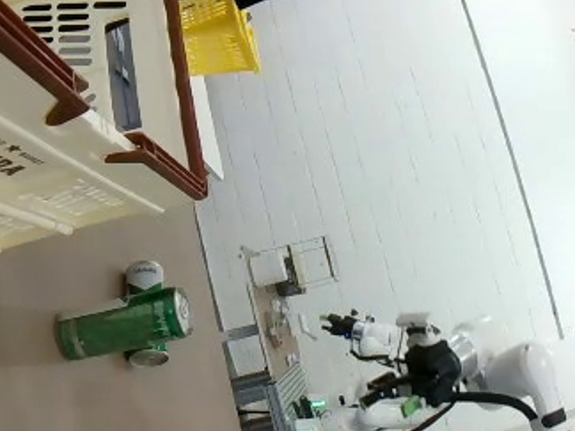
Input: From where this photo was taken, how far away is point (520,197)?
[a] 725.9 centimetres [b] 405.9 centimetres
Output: [b] 405.9 centimetres
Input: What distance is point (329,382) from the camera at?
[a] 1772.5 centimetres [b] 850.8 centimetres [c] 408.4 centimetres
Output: [c] 408.4 centimetres
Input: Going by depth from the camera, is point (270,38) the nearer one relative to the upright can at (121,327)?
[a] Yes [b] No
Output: [b] No
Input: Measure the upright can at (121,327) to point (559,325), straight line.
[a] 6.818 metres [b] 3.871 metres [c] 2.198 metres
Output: [b] 3.871 metres
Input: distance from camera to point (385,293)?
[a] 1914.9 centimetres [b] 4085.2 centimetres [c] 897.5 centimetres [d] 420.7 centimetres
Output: [d] 420.7 centimetres
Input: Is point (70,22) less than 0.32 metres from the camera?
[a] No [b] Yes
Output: [a] No
